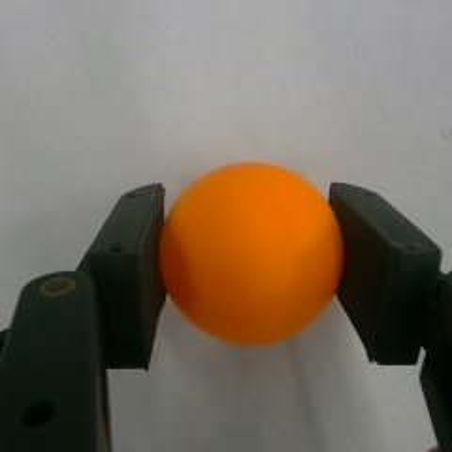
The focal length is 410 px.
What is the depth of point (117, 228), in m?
0.081
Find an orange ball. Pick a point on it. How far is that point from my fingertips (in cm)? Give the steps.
Where the fingertips would meet: at (249, 257), depth ≈ 11.2 cm
Orange ball: at (249, 240), depth ≈ 8.3 cm
Ahead = object depth - fingertip depth = 8.3 - 11.2 = -2.9 cm
Right of the fingertips ≈ -0.2 cm
Down from the fingertips ≈ -0.6 cm
Straight-line distance = √(ahead² + right² + down²) = √((-2.9)² + (-0.2)² + (-0.6)²) = 3.0 cm
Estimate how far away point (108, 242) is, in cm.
7.7
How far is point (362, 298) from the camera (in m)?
0.085
